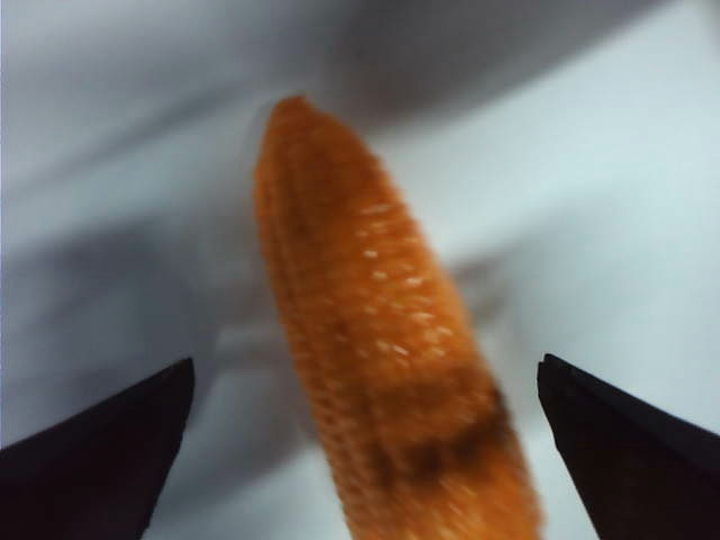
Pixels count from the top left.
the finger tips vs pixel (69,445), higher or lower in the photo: higher
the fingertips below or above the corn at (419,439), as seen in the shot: above
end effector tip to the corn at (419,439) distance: 2.7 cm
